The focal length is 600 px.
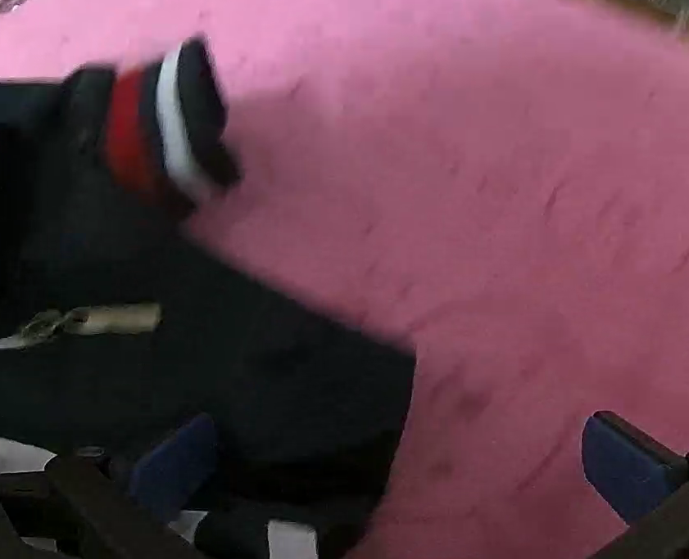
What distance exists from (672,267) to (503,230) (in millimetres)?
64

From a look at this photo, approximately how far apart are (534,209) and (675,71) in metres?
0.154

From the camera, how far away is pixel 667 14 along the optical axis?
1.117 feet

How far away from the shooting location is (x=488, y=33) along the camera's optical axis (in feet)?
1.030

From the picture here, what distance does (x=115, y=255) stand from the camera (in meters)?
0.192

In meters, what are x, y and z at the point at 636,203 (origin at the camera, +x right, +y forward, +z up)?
(0.114, 0.221, 0.030)

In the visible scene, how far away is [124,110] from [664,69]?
0.891ft

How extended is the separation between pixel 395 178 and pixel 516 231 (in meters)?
0.052

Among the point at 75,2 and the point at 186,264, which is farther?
the point at 75,2

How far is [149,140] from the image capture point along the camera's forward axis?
8.17 inches

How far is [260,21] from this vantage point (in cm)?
33.1

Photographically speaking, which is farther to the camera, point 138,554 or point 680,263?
point 680,263

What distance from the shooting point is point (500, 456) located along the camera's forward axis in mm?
160

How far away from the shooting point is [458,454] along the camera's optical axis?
16.2cm

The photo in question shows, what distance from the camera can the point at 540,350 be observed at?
0.181 meters

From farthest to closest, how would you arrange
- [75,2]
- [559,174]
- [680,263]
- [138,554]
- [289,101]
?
[75,2] > [289,101] > [559,174] > [680,263] > [138,554]

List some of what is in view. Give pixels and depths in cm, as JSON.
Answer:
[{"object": "jacket", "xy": [101, 268], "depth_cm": 19.0}]

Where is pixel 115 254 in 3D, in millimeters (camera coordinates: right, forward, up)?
(-75, 192, 8)
